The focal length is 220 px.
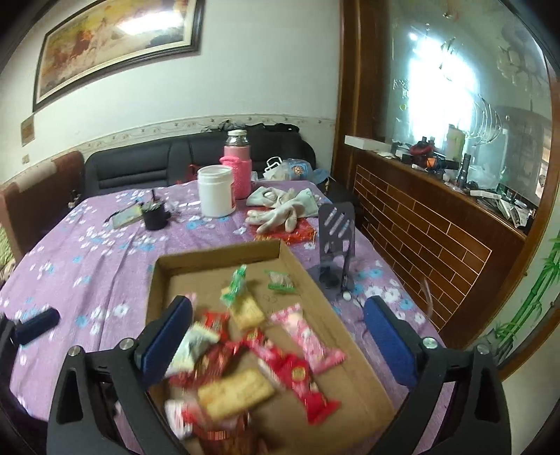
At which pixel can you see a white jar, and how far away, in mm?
(215, 191), 453 mm

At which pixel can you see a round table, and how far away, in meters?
(105, 252), 0.338 meters

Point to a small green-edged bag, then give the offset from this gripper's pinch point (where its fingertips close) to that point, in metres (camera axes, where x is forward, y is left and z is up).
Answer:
(280, 280), offset (0.162, -0.002, -0.025)

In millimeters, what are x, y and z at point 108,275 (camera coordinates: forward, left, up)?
(286, 297, -71)

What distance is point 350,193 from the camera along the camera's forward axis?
1286 millimetres

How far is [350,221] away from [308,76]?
173.3cm

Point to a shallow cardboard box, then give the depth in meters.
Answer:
(217, 257), 0.328 meters

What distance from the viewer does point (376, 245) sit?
3.561ft

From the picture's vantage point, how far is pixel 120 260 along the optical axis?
322 millimetres

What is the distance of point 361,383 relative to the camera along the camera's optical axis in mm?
170

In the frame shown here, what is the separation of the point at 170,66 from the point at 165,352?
190.6 centimetres

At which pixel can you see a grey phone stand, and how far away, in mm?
(336,242), 286 mm

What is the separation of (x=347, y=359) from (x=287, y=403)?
0.079 meters

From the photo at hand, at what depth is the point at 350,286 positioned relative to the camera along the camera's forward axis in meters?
0.315

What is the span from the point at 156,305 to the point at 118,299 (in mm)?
88

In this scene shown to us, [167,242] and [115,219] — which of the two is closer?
[167,242]

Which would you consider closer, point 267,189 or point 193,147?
point 267,189

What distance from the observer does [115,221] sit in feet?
1.465

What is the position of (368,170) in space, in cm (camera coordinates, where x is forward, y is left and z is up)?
(112.7, -52.1, 37.2)

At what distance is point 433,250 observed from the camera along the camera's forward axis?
2.319 feet

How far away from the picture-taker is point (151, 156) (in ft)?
4.169

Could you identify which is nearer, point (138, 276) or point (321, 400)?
point (321, 400)
